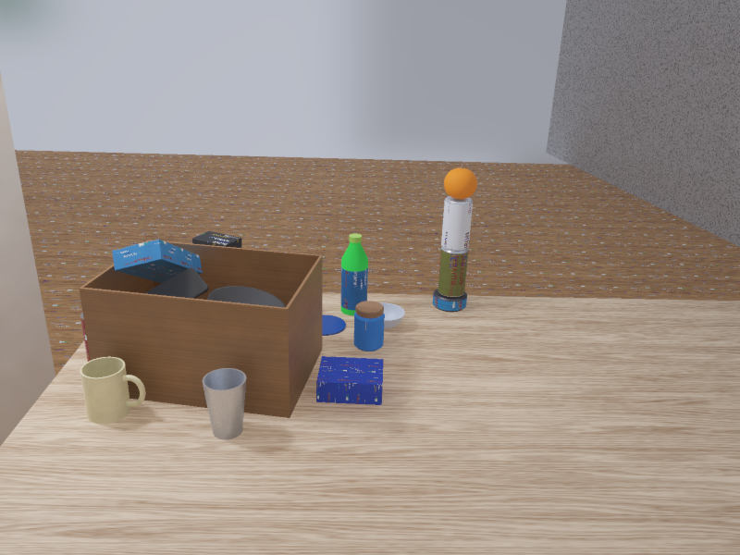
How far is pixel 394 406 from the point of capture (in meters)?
1.24

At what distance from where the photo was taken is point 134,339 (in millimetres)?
1179

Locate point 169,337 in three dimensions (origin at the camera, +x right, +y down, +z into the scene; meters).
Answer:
(-0.356, 0.106, 1.165)

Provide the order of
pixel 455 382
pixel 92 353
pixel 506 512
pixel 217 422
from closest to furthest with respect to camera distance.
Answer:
pixel 506 512 < pixel 217 422 < pixel 92 353 < pixel 455 382

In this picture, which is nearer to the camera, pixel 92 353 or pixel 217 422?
pixel 217 422

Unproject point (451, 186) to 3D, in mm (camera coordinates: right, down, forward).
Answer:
(188, -210, 1507)

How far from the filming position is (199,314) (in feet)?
3.73

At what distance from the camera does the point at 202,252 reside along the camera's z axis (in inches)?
54.27

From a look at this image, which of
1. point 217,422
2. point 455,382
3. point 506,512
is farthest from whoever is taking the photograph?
point 455,382

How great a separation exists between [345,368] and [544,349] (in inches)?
18.76

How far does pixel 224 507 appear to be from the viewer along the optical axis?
978 millimetres

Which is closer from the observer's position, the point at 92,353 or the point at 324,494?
the point at 324,494

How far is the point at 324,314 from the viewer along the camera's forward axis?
5.164 feet

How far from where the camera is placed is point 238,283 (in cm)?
139.3

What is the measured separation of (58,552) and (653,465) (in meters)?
0.92

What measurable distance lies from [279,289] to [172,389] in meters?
0.31

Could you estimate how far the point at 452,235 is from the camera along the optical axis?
1.55 m

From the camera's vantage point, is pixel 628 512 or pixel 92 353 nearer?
pixel 628 512

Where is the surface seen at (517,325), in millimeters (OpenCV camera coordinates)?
(353, 114, 1565)

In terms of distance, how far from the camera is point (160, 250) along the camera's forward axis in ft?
3.87

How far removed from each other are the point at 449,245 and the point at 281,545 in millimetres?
848

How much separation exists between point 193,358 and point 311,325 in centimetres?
24.0

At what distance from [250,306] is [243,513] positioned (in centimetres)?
33.4
